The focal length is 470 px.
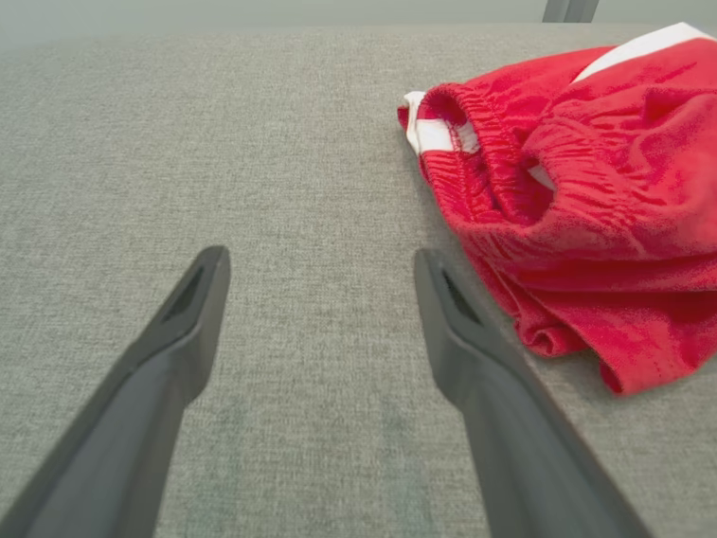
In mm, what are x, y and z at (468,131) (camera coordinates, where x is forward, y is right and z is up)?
(203, 47, 60)

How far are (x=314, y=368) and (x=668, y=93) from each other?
14.8 cm

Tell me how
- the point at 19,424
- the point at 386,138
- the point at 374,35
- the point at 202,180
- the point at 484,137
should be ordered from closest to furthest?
the point at 19,424 → the point at 484,137 → the point at 202,180 → the point at 386,138 → the point at 374,35

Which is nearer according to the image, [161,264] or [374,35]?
[161,264]

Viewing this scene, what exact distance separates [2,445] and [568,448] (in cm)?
15.4

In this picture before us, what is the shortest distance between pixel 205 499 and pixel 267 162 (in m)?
0.146

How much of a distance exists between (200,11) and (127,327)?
0.605 meters

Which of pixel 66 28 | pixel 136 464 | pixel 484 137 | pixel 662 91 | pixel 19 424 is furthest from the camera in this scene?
pixel 66 28

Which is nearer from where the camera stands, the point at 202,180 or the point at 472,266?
the point at 472,266

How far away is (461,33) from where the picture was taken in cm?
33.5

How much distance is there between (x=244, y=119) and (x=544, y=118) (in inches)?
5.80

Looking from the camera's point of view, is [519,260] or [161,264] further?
[161,264]

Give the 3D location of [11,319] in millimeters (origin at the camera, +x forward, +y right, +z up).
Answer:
(157, -127, -19)

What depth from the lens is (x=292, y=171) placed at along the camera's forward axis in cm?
21.2

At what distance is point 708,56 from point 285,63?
8.65 inches

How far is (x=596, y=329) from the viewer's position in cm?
14.3

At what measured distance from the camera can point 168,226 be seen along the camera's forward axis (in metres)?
0.187

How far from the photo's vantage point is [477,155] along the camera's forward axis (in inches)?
7.65

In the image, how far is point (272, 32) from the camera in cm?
34.0

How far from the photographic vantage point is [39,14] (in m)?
0.589

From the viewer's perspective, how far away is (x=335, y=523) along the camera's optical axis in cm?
12.7

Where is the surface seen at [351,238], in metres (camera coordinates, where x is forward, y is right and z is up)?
(0.186, -0.003, 0.013)

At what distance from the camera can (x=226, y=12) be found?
1.988 feet
